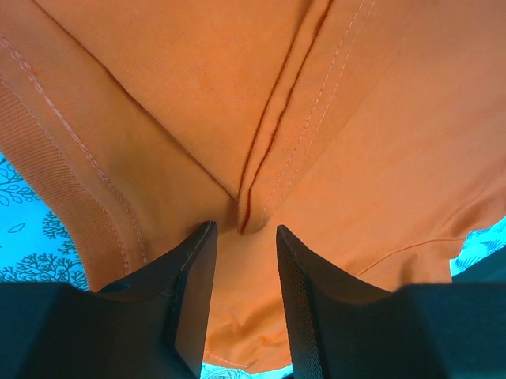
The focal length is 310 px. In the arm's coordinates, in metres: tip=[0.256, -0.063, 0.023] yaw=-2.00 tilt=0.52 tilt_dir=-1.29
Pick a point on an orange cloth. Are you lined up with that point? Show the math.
Orange cloth: at (343, 121)
Where the gripper would land: (243, 229)
Offset right in the picture ≈ 0.051 m
Offset up in the picture ≈ 0.047 m
Picture right, in the arm's axes = (cos(yaw), sin(yaw)) = (cos(-2.00), sin(-2.00)) = (-0.416, -0.909)
Picture up, in the arm's axes = (-sin(yaw), cos(yaw)) = (0.909, -0.416)
Move = offset right × picture right + offset up × picture up = 0.051 × (-0.416, -0.909) + 0.047 × (0.909, -0.416) = (0.022, -0.066) m
Target = tip + move = (0.256, -0.063) + (0.022, -0.066) = (0.278, -0.129) m
Length of the move = √(0.022² + (-0.066)²) = 0.070 m
Lined up (within 0.02 m)? 0.070 ≥ 0.02, so no
